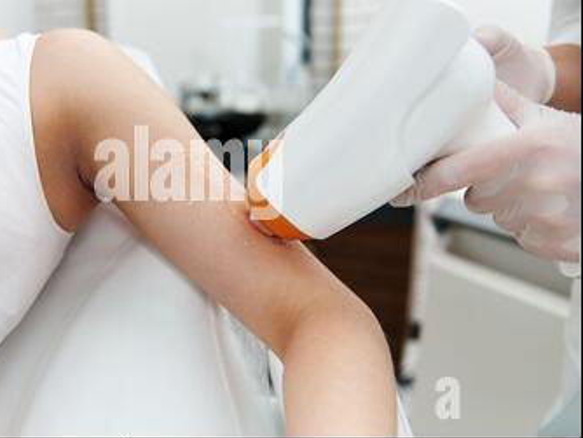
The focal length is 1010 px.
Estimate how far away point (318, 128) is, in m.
0.724
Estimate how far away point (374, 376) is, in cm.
77.0
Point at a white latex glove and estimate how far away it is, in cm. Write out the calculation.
Position in the image: (521, 63)
Edge pixels: (480, 28), (552, 93)
Size in the image = √((552 − 480)² + (93 − 28)²) = 97 px
Real size ≈ 8.1 cm
Depth = focal length × real size ÷ size in the image = 1010 × 8.1 ÷ 97 = 84.3 cm
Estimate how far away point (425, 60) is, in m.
0.681
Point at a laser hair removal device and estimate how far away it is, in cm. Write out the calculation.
Position in the image: (381, 121)
Edge pixels: (266, 229), (468, 34)
Size in the image = √((468 − 266)² + (229 − 34)²) = 281 px
Real size ≈ 19.7 cm
Depth = focal length × real size ÷ size in the image = 1010 × 19.7 ÷ 281 = 70.8 cm
